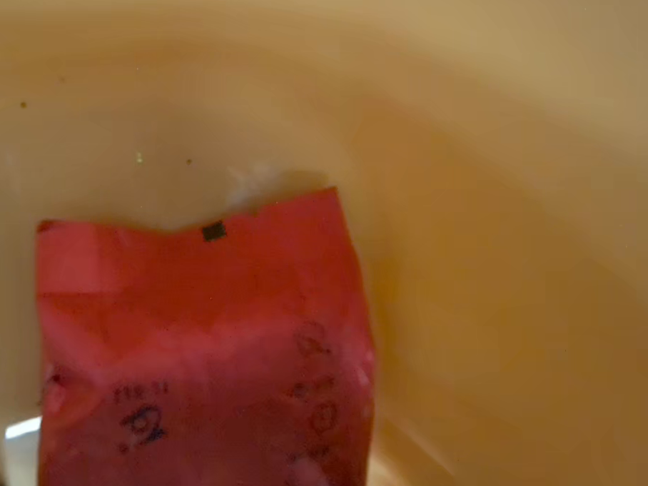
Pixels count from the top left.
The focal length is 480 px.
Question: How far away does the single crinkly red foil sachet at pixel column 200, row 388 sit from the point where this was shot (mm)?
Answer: 74 millimetres

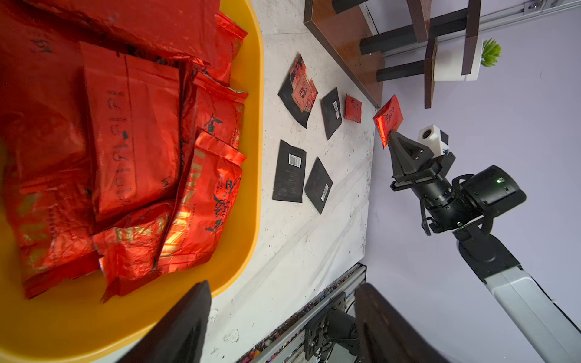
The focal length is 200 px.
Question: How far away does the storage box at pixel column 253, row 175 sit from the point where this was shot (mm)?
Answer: 198 millimetres

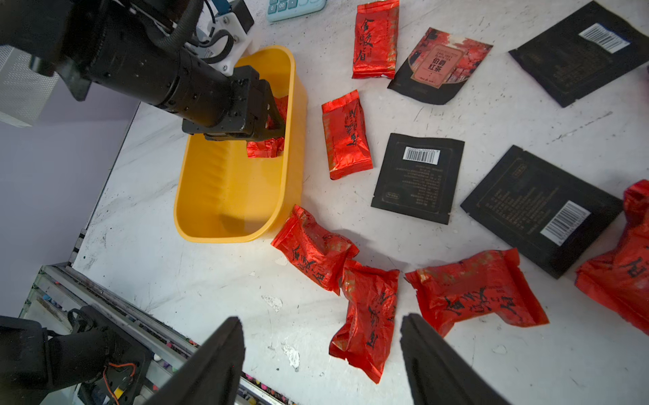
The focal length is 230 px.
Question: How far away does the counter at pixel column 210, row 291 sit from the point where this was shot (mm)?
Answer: 316 millimetres

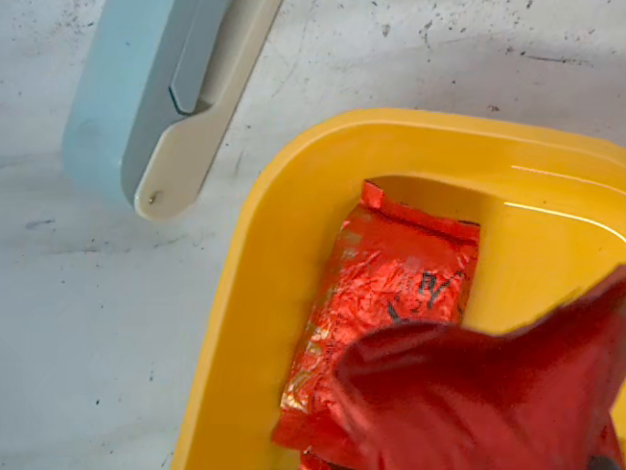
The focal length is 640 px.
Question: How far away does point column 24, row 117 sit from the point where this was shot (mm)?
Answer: 383 millimetres

